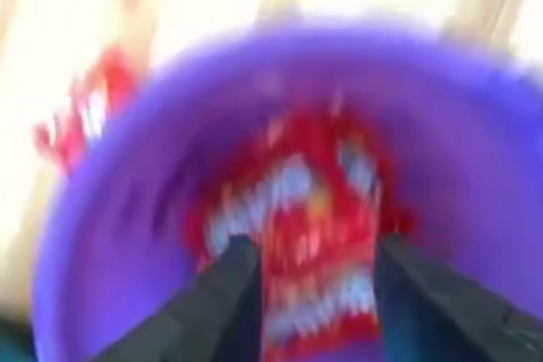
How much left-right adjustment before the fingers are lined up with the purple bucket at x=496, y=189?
2.6 inches right
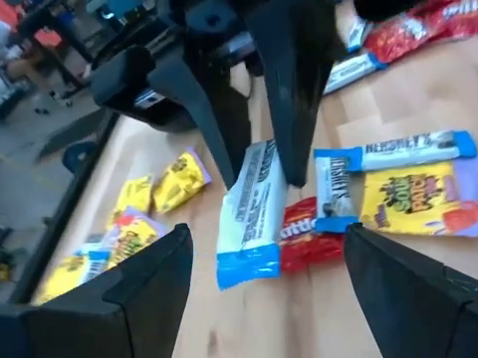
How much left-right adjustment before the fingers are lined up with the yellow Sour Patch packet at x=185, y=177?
3.0 inches left
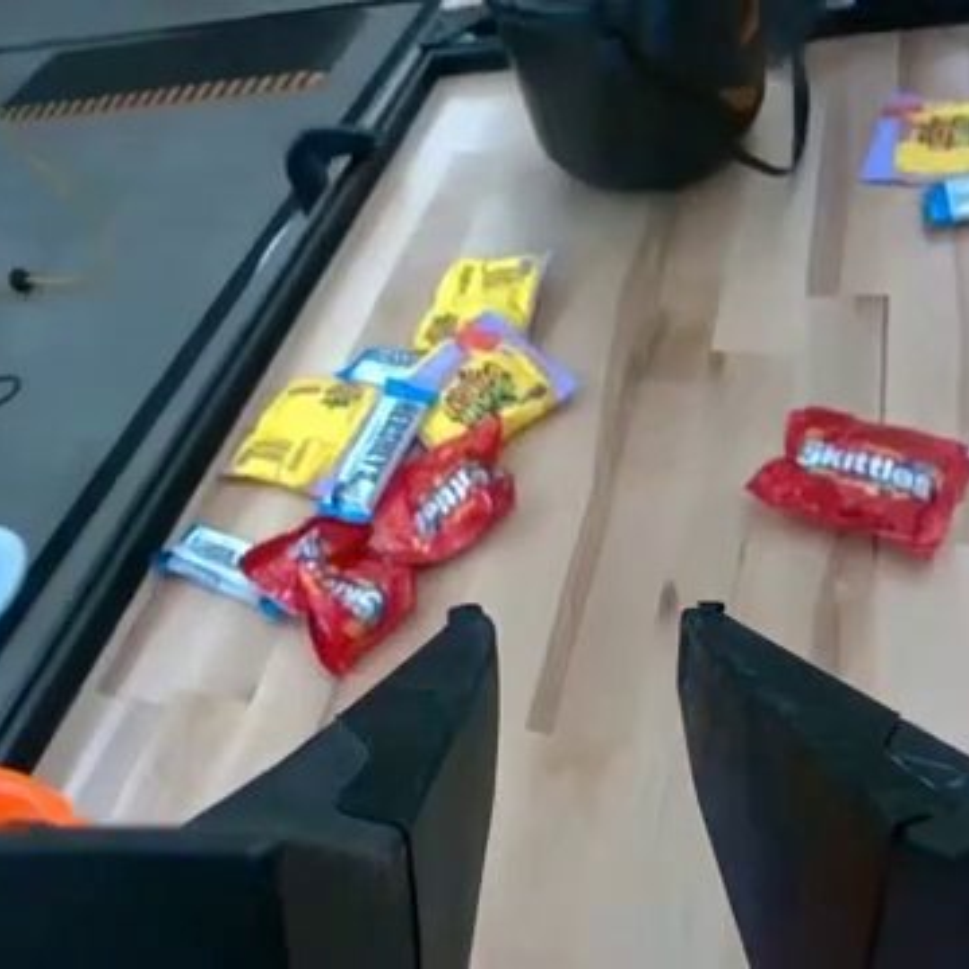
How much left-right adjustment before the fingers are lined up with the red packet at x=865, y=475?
5.6 inches right
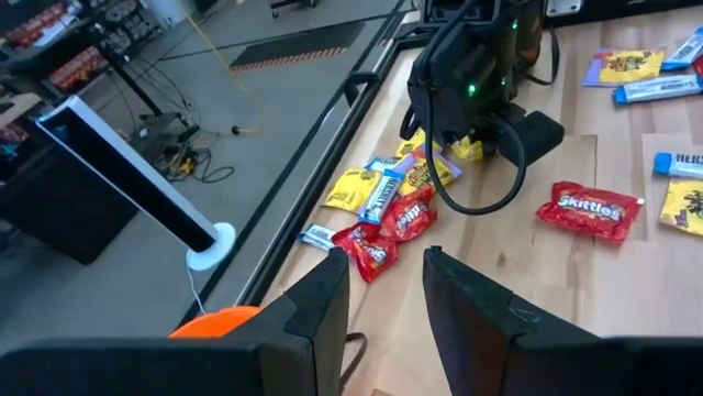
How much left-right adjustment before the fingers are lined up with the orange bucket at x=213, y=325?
5.2 inches left
